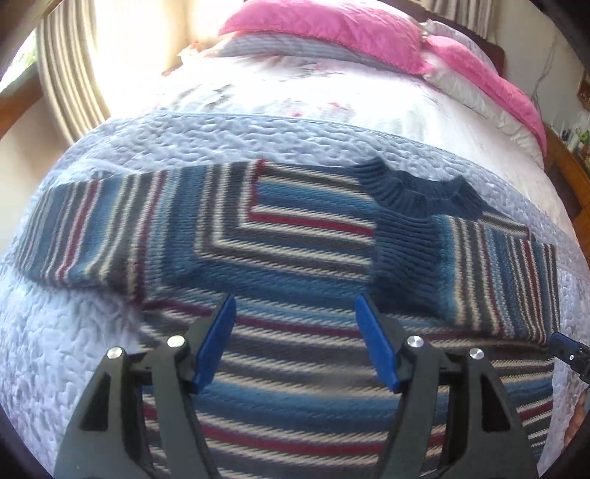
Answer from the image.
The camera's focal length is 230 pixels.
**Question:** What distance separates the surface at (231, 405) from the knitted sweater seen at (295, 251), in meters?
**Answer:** 0.145m

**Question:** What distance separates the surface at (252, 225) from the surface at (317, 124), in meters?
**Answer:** 0.198m

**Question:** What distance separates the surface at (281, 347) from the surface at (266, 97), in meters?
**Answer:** 0.392m

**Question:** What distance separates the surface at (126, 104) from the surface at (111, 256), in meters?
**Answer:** 0.445m

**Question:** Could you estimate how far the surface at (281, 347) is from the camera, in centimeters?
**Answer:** 16.1cm

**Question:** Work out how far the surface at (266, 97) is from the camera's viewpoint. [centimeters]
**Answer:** 34.7cm

